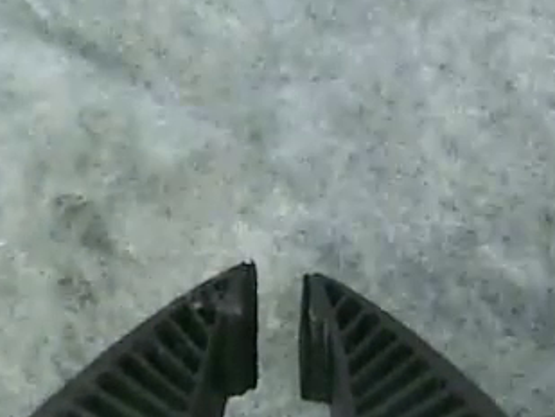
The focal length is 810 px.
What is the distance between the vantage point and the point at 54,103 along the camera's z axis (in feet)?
0.49

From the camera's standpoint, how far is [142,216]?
148 millimetres

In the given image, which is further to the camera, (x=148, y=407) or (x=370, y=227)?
(x=370, y=227)

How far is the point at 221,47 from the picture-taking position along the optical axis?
0.15 metres

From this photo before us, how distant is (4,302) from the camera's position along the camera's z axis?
14.6 cm

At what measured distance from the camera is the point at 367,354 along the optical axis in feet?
0.37

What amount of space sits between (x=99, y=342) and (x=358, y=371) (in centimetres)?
5.5

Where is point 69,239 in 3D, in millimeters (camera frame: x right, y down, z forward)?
(-37, 5, 147)

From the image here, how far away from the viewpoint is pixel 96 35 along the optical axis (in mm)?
151

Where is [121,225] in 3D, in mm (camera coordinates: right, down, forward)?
(-28, 3, 147)

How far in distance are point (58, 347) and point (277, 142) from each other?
5.2 cm

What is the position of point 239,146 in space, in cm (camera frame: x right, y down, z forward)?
(-0.7, -1.1, 14.9)

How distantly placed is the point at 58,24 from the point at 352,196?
63mm

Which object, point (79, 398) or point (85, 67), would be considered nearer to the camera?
point (79, 398)

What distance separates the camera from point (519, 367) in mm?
144

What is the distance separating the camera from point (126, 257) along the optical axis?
5.79 inches

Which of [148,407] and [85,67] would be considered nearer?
[148,407]

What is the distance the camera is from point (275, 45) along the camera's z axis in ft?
0.49

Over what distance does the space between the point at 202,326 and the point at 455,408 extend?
3.9cm

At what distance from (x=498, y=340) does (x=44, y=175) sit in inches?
3.41
